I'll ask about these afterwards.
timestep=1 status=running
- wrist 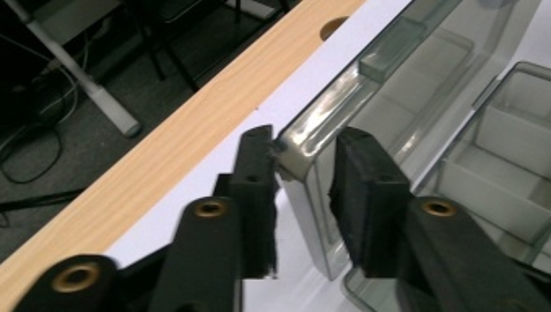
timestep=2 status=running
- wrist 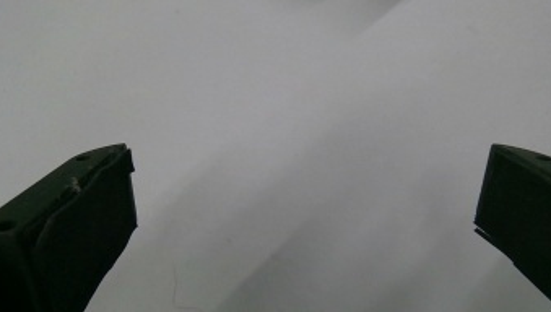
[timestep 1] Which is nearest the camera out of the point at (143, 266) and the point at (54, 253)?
point at (143, 266)

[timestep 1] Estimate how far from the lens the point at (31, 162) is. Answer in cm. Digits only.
143.6

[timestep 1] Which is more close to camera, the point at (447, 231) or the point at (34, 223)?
point at (447, 231)

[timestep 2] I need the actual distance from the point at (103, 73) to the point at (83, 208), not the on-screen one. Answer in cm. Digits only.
14.2

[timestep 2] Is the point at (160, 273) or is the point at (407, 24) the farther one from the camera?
point at (407, 24)

